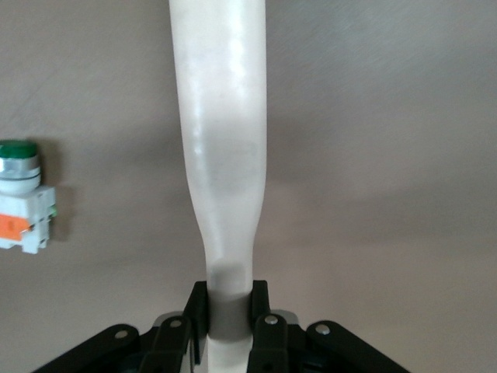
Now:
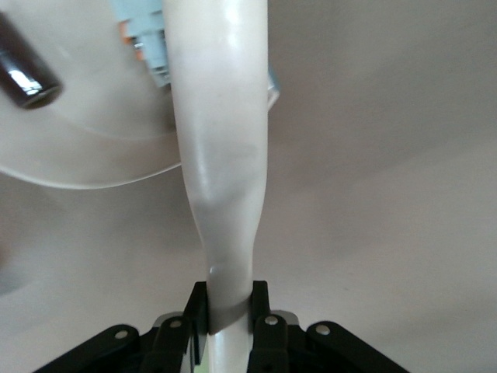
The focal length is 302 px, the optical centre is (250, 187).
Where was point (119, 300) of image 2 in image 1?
out of view
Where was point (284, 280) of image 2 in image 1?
out of view
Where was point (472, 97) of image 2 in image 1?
[72, 333]
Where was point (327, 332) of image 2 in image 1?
on the gripper
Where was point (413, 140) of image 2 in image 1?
[36, 347]
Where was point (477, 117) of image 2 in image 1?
hidden
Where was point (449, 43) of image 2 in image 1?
[50, 295]
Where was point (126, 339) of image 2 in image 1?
on the gripper
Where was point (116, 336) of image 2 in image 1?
on the gripper
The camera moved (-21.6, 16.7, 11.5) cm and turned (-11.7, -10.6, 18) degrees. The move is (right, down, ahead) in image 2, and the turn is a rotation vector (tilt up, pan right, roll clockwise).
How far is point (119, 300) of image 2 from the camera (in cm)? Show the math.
Match in image 1: out of view, so can't triangulate
Depth by eye ≈ 32.5 cm
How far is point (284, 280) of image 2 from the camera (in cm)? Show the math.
Match in image 1: out of view, so can't triangulate
Depth by eye ≈ 30.0 cm
